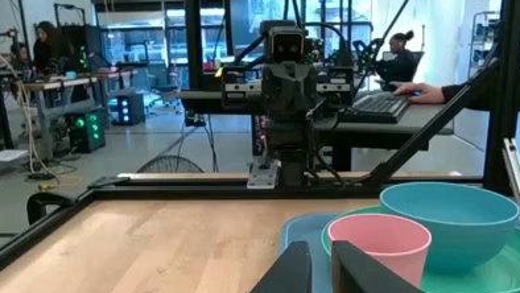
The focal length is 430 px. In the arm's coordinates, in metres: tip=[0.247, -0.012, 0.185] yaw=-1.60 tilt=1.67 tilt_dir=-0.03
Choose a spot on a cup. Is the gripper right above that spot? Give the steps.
Cup: at (386, 235)
Going straight down, the gripper lands: below the image
Gap right in the image ≈ 0.087 m
Gap up in the image ≈ 0.261 m
Image right, in the arm's axes = (cos(yaw), sin(yaw)) = (cos(-1.60), sin(-1.60)) = (-0.029, -1.000)
Image up, in the arm's axes = (-sin(yaw), cos(yaw)) = (1.000, -0.029)
Move = gap right * image right + gap up * image up = 0.087 * (-0.029, -1.000) + 0.261 * (1.000, -0.029) = (0.258, -0.095) m
Target = tip + move = (0.247, -0.012) + (0.258, -0.095) = (0.505, -0.107) m
Length of the move = sqrt(0.258^2 + (-0.095)^2) = 0.275 m
Lined up (within 0.02 m)? 0.275 >= 0.02, so no
